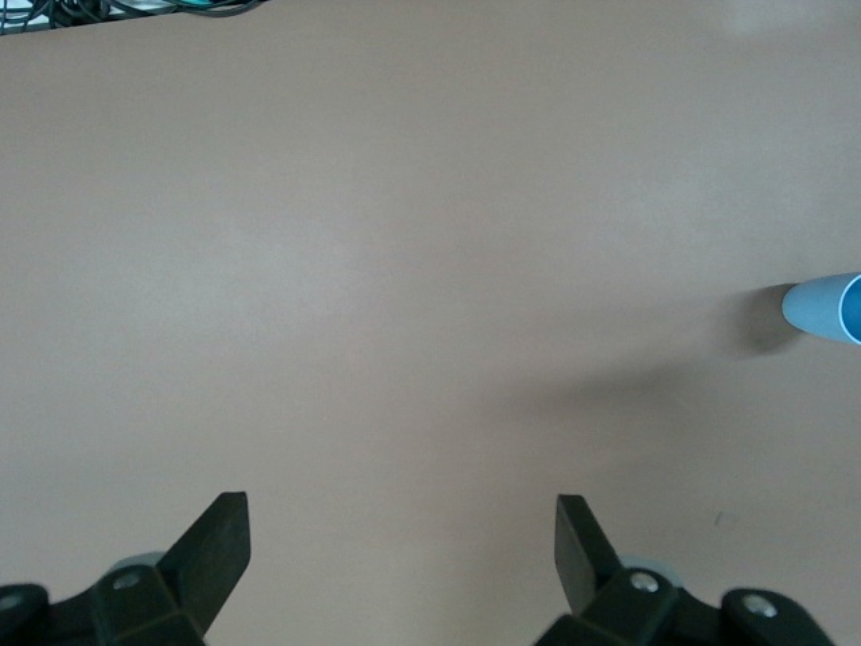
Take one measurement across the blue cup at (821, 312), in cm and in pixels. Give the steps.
Physical span ~ 6.4 cm
Endpoints: (821, 277), (821, 335)
Apparent span = 335 - 277 = 58 px
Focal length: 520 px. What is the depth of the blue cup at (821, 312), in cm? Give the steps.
Distance = focal length * physical span / apparent span = 520 * 6.4 / 58 = 57.4 cm
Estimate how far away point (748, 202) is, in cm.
61.1
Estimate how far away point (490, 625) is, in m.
0.64
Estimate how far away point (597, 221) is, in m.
0.61
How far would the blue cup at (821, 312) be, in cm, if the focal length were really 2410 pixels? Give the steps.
Distance = focal length * physical span / apparent span = 2410 * 6.4 / 58 = 265.9 cm
